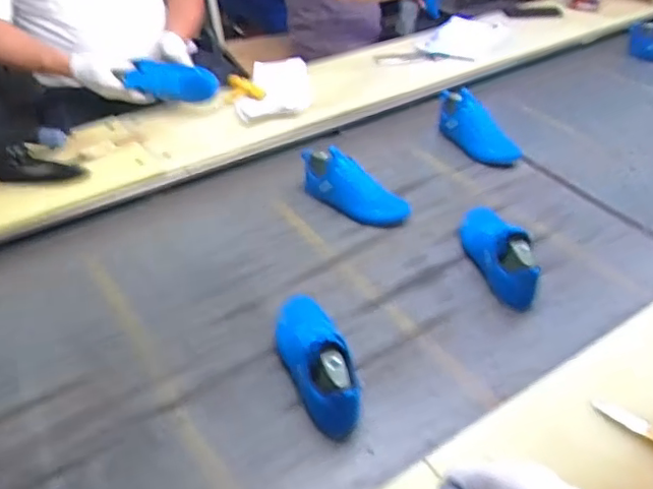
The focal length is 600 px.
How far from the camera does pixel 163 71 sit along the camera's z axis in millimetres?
1322

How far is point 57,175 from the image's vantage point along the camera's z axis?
118.4 cm

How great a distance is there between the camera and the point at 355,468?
735 mm

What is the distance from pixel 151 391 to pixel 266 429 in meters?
0.17

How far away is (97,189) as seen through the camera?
116.9 centimetres

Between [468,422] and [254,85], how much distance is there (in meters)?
1.00

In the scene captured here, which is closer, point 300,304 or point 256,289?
point 300,304

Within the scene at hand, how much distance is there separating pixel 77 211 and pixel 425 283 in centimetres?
67.2

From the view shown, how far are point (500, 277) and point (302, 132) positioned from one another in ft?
1.95

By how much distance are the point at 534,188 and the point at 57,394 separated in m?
1.01

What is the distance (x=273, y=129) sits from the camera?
1.33m

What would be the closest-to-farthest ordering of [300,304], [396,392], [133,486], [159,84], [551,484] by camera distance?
1. [551,484]
2. [133,486]
3. [396,392]
4. [300,304]
5. [159,84]

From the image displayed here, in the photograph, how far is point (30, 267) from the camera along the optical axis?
41.12 inches

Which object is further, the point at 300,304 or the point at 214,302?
the point at 214,302

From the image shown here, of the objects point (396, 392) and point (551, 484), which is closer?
point (551, 484)

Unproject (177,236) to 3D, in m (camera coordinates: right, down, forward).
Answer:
(-0.280, -0.015, 1.123)

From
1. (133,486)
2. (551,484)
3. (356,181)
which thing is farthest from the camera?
(356,181)

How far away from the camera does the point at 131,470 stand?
2.397 feet

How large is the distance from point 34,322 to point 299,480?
1.629ft

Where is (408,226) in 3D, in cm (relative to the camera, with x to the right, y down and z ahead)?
(15.2, -3.4, 110.1)

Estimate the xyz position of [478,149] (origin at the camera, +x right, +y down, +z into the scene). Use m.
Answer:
(0.349, -0.217, 1.363)

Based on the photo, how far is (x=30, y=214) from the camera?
1.13 m

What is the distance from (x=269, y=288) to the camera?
103.1 cm
